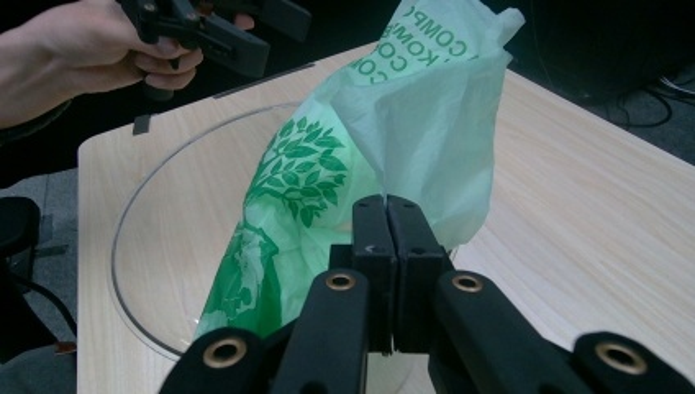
Q: From where this photo was taken, how far away is the spot at pixel 626,330?
A: 10.5 inches.
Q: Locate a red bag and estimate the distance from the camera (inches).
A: No red bag in this image.
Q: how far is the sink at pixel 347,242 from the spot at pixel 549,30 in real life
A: Not in this picture.
Q: How distant is the spot at pixel 589,309 from the bag at pixel 386,138?
A: 10.5 inches.
